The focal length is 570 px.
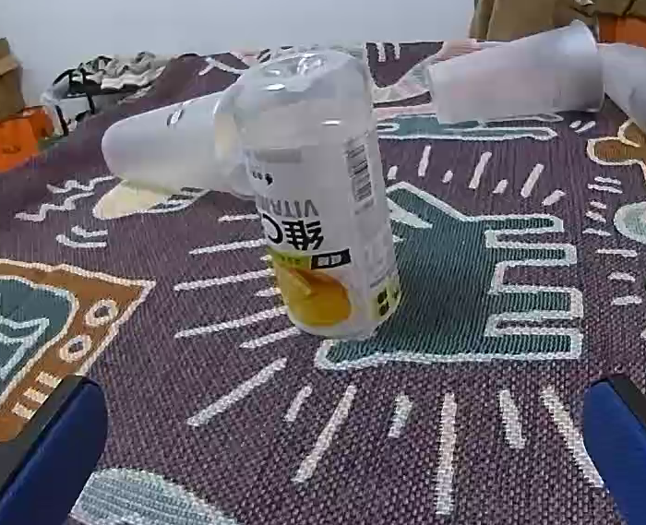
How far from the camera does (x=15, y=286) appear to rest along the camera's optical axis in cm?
36.6

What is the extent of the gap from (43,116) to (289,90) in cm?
259.8

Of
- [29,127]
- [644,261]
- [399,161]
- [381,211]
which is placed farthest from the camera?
[29,127]

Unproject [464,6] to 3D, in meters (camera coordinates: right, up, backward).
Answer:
(0.460, 0.827, -1.679)

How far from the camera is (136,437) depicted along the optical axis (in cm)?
24.7

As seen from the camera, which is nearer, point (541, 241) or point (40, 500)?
point (40, 500)

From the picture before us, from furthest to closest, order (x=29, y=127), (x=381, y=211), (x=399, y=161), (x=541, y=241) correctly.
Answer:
1. (x=29, y=127)
2. (x=399, y=161)
3. (x=541, y=241)
4. (x=381, y=211)

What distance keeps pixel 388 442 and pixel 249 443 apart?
0.196 ft

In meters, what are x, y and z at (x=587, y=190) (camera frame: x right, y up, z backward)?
(0.186, 0.048, -0.368)

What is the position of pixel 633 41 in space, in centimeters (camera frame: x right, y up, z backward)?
(62.7, 43.5, -96.1)

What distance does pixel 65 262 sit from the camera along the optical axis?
1.265 ft

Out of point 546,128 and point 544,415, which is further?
point 546,128

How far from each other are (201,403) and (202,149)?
19.9 cm

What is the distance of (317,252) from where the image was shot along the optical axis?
0.26m

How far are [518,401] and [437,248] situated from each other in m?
0.13

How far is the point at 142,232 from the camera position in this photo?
0.41 m

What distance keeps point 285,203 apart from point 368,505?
130mm

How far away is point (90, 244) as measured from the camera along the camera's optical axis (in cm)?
40.5

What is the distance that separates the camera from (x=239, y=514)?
0.684 ft

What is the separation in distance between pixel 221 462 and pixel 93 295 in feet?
0.54

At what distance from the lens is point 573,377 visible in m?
0.24

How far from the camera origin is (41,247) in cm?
40.9

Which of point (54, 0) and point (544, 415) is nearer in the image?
point (544, 415)
